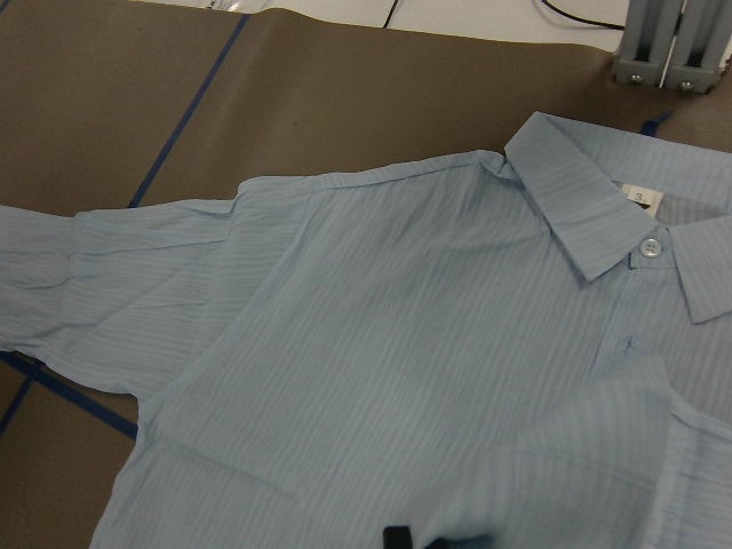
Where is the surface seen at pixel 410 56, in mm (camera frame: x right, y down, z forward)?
(37, -190, 464)

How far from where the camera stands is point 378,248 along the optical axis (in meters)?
0.398

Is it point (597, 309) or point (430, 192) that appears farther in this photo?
point (430, 192)

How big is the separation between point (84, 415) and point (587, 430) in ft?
1.202

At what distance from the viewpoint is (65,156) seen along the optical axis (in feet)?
1.776

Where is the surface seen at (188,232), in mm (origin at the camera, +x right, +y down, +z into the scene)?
(-154, -34, 455)

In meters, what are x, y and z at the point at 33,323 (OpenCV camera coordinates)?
(-0.294, 0.044, 0.465)

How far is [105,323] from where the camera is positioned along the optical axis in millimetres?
442

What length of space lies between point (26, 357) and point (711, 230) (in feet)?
1.756

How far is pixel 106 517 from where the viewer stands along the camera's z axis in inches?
14.43

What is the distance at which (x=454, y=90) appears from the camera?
0.436 metres

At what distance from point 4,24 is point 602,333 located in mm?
799

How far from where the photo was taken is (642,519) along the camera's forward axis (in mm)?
282

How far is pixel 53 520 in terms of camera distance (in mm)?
385

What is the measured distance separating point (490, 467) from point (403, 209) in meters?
0.199

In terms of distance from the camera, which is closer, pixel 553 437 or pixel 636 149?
pixel 553 437

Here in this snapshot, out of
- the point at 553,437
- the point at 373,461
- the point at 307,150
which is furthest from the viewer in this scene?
the point at 307,150

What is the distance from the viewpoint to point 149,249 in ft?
1.510

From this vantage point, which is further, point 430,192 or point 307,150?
point 307,150

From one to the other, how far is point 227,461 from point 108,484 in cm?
10.0

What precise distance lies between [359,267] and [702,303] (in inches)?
8.79

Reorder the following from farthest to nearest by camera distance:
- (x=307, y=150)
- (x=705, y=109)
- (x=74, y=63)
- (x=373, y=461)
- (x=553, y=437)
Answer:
(x=74, y=63), (x=307, y=150), (x=705, y=109), (x=373, y=461), (x=553, y=437)

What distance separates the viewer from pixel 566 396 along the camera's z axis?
12.60 inches
